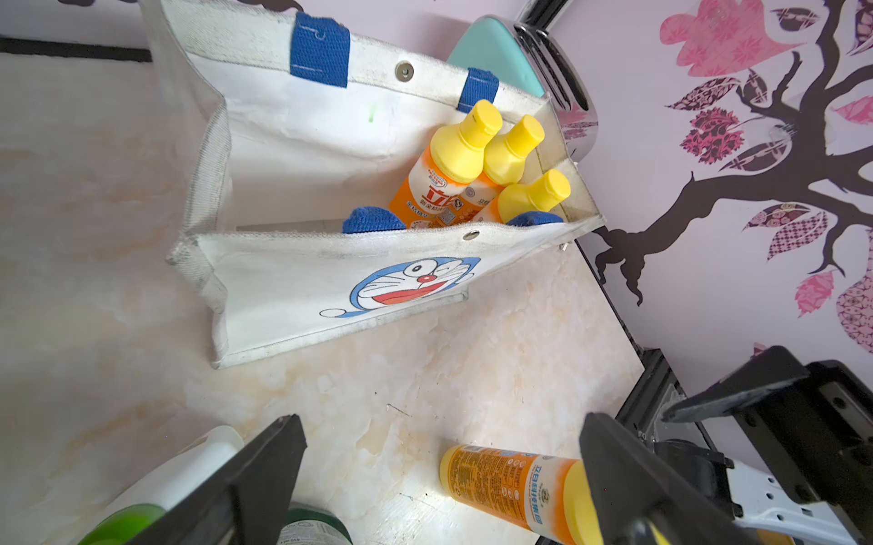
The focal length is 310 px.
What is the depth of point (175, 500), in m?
0.139
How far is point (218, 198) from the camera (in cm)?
13.7
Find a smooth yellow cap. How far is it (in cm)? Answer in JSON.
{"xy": [483, 121], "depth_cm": 24.3}
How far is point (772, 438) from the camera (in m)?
0.204
